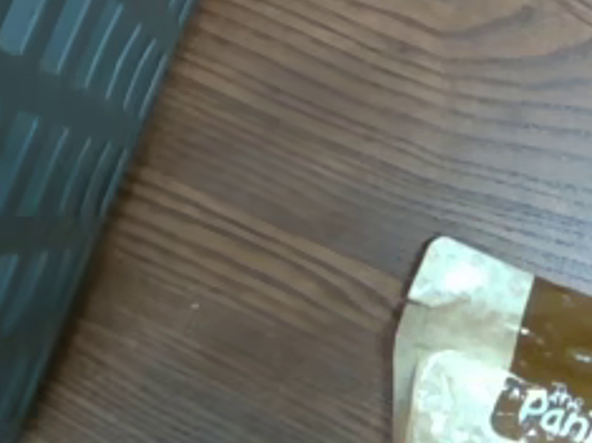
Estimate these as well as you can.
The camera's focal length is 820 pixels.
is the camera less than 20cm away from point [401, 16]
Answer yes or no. no
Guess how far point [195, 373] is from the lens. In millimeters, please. 334
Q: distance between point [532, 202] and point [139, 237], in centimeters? 15.9
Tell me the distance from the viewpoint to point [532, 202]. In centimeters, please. 32.0
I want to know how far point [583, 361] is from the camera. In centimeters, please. 30.3
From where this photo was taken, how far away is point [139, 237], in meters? 0.339
